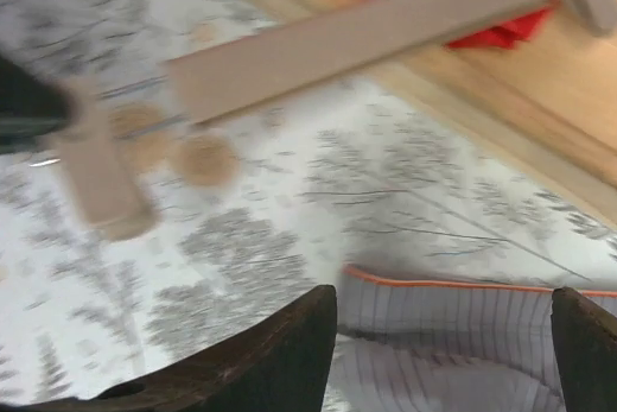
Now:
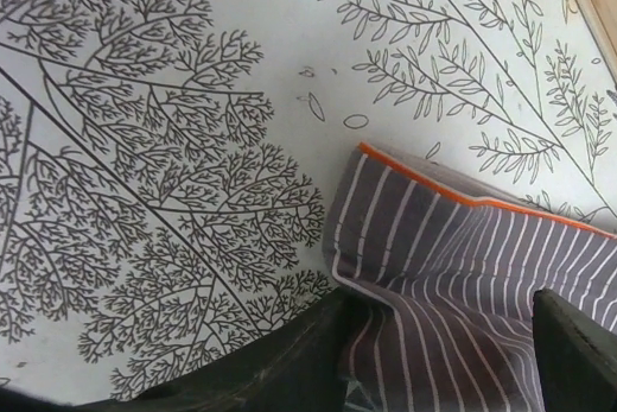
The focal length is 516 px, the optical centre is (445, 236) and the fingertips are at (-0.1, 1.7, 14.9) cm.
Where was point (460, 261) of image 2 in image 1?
[425, 324]
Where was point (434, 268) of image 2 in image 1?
[405, 329]
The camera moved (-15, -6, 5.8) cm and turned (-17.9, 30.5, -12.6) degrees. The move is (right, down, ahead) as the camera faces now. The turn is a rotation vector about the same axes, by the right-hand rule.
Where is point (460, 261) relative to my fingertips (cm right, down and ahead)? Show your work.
In image 1: (425, 324)
Lens distortion: small
With the camera's turn undone = (425, 324) rotated by (17.9, -30.5, 12.6) degrees = (110, 117)
Disparity in x = 110 - 460 = -350 px
Pixels from centre = 110 - 445 = -335 px
Depth = (focal length * move right - pixels from centre * move ahead) / disparity = (516 * (-15) - (-335) * 5.8) / (-350) = (-7740 - (-1943)) / (-350) = -5797 / (-350) = 16.6 cm
Right of the camera = (x - centre x) * depth / focal length = (460 - 445) * 16.6 / 516 = 0.5 cm
Down from the camera = (y - centre y) * depth / focal length = (261 - 236) * 16.6 / 516 = 0.8 cm
Offset = (right, down, depth) - fingertips = (0.5, 0.8, 16.6) - (-0.1, 1.7, 14.9) = (0.6, -0.9, 1.7) cm
Between the fingers? no
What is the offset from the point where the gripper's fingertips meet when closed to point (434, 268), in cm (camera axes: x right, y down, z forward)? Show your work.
In image 1: (405, 329)
Lens distortion: small
With the camera's turn undone = (405, 329) rotated by (17.9, -30.5, 12.6) degrees = (80, 117)
Disparity in x = 80 - 434 = -354 px
Pixels from centre = 80 - 445 = -365 px
Depth = (focal length * move right - pixels from centre * move ahead) / disparity = (516 * (-15) - (-365) * 5.8) / (-354) = (-7740 - (-2117)) / (-354) = -5623 / (-354) = 15.9 cm
Right of the camera = (x - centre x) * depth / focal length = (434 - 445) * 15.9 / 516 = -0.3 cm
Down from the camera = (y - centre y) * depth / focal length = (268 - 236) * 15.9 / 516 = 1.0 cm
Offset = (right, down, depth) - fingertips = (-0.3, 1.0, 15.9) - (-0.1, 1.7, 14.9) = (-0.2, -0.7, 1.0) cm
Between the fingers? maybe
